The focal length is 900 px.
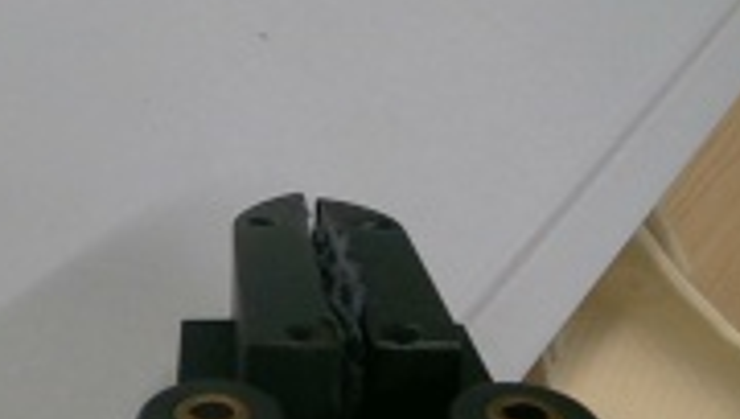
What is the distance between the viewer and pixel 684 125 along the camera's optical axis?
0.15 metres

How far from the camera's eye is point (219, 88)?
0.420 feet

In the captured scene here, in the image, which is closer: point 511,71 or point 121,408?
point 121,408

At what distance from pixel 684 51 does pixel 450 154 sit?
5.3cm

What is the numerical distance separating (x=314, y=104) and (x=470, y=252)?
0.03 meters

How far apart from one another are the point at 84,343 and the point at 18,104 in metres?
0.04

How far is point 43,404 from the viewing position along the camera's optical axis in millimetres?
94

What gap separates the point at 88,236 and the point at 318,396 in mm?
47

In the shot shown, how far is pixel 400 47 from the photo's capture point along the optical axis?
144mm

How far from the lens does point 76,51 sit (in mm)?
124

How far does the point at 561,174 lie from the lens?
13.8cm

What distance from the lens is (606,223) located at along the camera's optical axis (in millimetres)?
134

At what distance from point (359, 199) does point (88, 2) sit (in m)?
0.05

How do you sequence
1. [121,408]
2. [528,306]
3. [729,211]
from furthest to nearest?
[729,211] > [528,306] > [121,408]

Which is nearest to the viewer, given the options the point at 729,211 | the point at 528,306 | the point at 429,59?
the point at 528,306

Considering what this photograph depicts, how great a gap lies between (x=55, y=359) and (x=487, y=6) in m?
0.09

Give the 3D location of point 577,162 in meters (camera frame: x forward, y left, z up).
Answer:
(0.141, -0.030, 0.007)

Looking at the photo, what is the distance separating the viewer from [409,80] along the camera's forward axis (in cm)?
14.0

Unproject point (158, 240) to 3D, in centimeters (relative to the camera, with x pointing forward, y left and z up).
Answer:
(11.1, 2.7, -0.4)

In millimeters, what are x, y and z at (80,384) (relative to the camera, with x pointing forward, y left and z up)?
(97, 33, -20)

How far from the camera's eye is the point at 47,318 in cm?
10.0

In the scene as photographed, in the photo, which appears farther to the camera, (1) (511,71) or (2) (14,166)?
(1) (511,71)

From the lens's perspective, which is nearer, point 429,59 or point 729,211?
point 429,59
